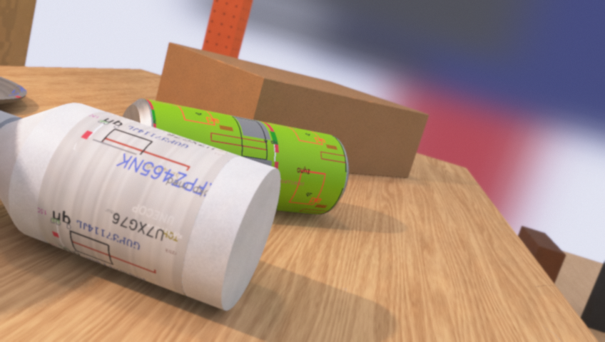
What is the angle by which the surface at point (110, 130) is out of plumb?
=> roughly 65°
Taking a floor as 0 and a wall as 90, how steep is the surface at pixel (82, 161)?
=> roughly 58°
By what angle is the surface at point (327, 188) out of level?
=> roughly 86°
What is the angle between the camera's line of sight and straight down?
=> roughly 78°
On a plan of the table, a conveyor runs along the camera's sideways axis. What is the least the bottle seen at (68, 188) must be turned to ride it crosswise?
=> roughly 80°
